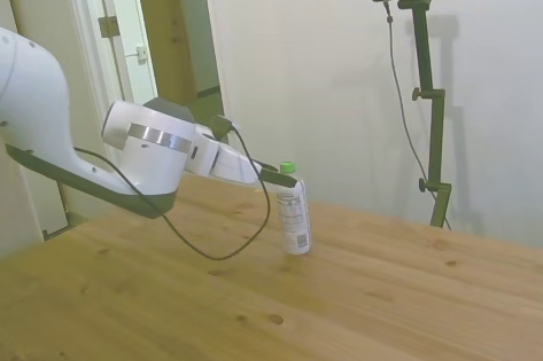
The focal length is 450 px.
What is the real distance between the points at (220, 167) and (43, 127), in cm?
29.7
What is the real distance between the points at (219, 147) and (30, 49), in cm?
32.9
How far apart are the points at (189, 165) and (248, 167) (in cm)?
10.0
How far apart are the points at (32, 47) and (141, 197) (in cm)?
24.9
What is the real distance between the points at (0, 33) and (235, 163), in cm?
38.6
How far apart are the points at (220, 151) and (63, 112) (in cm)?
27.6
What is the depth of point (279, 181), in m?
0.82
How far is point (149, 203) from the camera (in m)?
0.64
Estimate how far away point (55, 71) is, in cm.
51.8
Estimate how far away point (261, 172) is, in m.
0.80
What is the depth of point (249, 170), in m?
0.74
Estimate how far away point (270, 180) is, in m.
0.81
